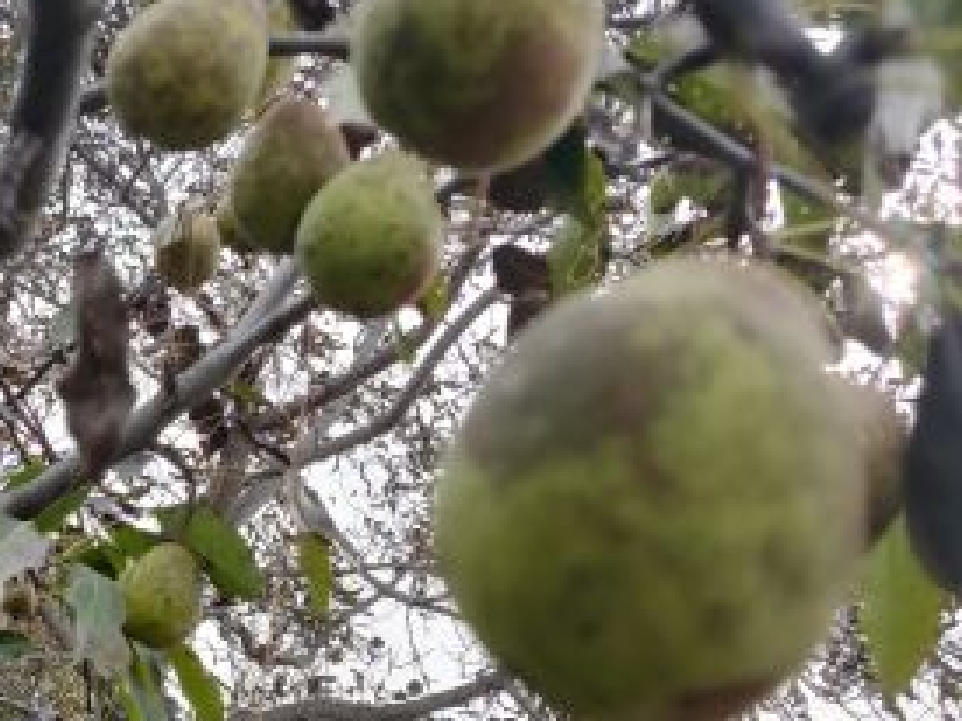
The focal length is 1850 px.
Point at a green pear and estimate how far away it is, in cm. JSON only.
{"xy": [655, 498], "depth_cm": 30.1}
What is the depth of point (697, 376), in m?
0.307
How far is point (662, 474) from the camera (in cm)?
30.2
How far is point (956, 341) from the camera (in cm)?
33.9
